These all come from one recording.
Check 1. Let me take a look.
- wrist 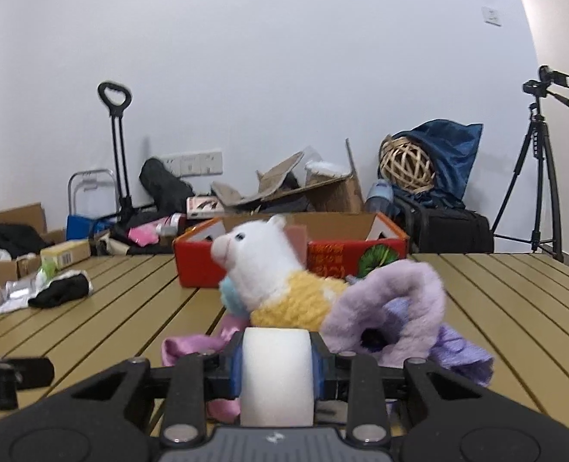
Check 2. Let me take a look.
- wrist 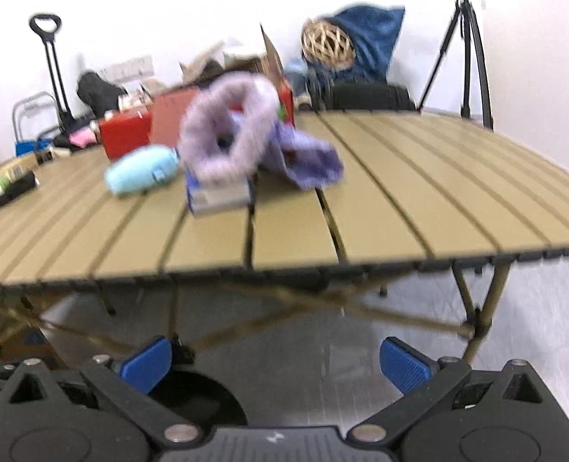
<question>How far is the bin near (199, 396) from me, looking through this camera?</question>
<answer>The bin near (199, 396) lies at roughly 38.3 cm from the camera.</answer>
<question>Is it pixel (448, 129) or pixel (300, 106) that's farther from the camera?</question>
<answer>Seen from the camera, of pixel (448, 129) and pixel (300, 106) the further one is pixel (300, 106).</answer>
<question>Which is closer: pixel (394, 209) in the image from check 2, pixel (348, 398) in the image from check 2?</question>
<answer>Looking at pixel (394, 209) in the image from check 2 and pixel (348, 398) in the image from check 2, the camera sits closer to pixel (394, 209) in the image from check 2.</answer>
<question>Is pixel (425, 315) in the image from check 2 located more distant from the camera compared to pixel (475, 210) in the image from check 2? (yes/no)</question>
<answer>Yes.</answer>
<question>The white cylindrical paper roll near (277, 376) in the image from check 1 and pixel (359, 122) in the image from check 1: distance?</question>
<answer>The estimated distance from pixel (359, 122) in the image from check 1 to the white cylindrical paper roll near (277, 376) in the image from check 1 is 118.6 cm.</answer>
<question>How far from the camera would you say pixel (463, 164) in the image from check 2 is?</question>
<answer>Pixel (463, 164) in the image from check 2 sits 35.7 cm from the camera.</answer>
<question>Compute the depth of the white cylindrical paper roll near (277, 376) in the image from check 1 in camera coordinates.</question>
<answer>The white cylindrical paper roll near (277, 376) in the image from check 1 sits 10.6 cm from the camera.</answer>
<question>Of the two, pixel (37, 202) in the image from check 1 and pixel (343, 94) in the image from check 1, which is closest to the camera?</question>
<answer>Of pixel (37, 202) in the image from check 1 and pixel (343, 94) in the image from check 1, the lower depth value goes to pixel (343, 94) in the image from check 1.</answer>
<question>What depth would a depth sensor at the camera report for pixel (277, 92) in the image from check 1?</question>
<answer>The distance from the camera to pixel (277, 92) in the image from check 1 is 116.2 cm.</answer>
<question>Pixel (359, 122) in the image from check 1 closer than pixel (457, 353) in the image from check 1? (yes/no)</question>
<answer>No.</answer>
